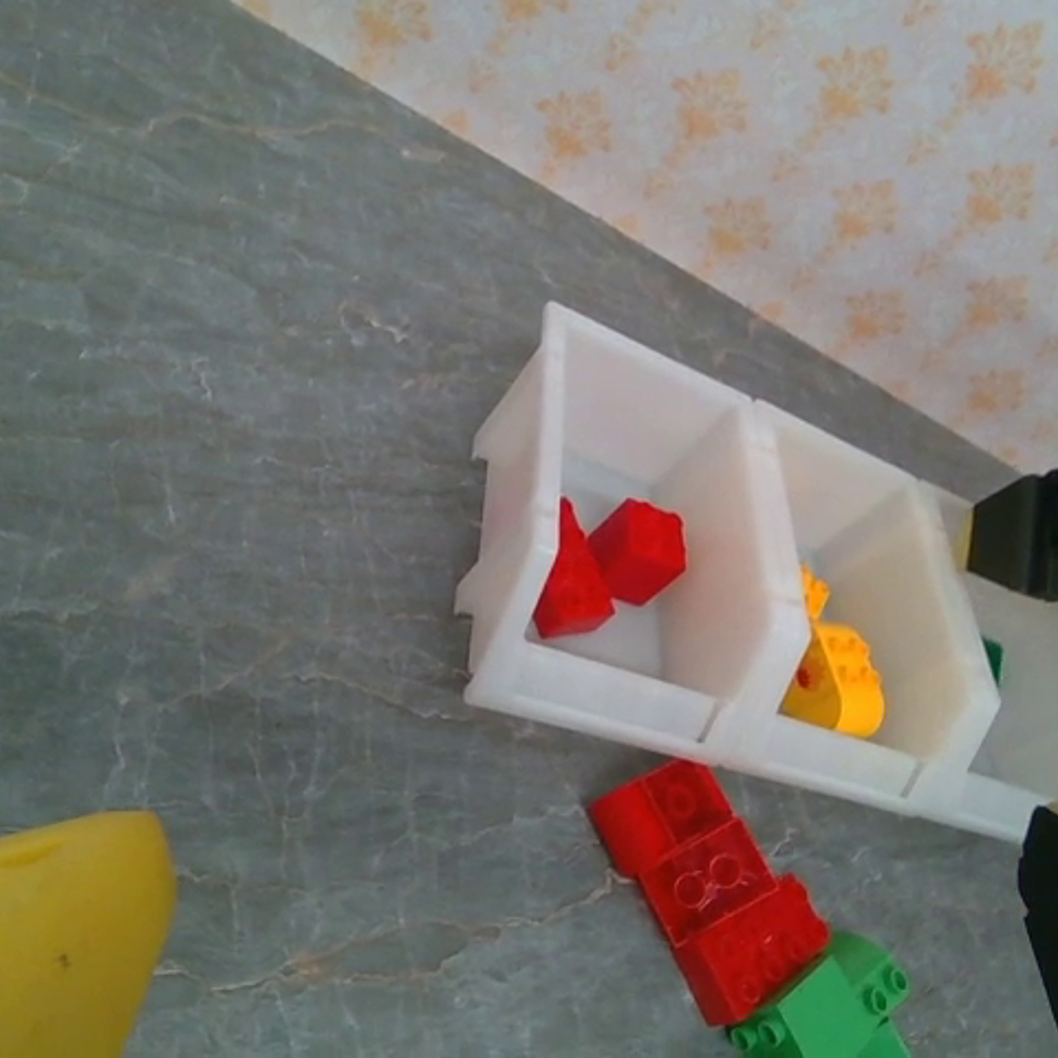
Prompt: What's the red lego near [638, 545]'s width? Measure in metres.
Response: Looks like 0.046 m.

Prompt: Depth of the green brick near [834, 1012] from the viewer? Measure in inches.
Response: The camera is 12.9 in from the green brick near [834, 1012].

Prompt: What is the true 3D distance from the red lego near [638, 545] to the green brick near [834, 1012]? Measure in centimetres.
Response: Just about 20.4 cm.

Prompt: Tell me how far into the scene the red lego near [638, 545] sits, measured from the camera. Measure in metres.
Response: Close to 0.402 m.

